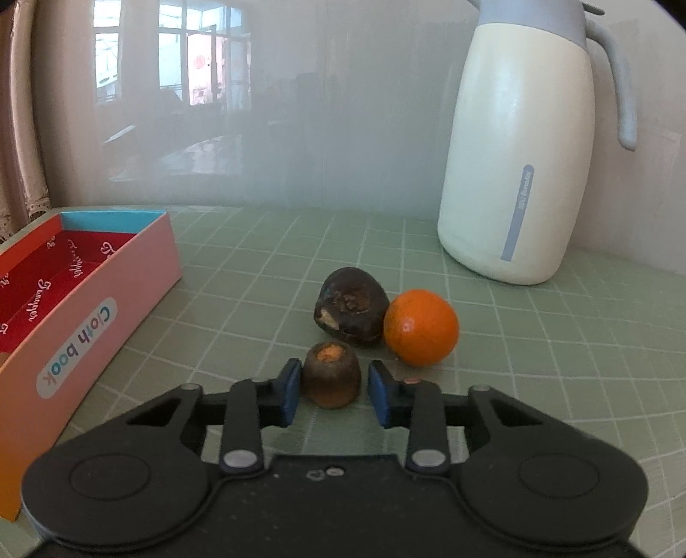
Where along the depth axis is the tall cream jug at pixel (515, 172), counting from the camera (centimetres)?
About 19.9 cm.

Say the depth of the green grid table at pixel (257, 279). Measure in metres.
About 0.254 m.

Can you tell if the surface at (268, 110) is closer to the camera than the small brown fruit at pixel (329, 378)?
Nope.

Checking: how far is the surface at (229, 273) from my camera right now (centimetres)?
About 26.1 cm.

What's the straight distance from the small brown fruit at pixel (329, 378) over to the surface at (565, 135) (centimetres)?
About 23.9 cm.

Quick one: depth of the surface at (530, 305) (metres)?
About 0.229 m.

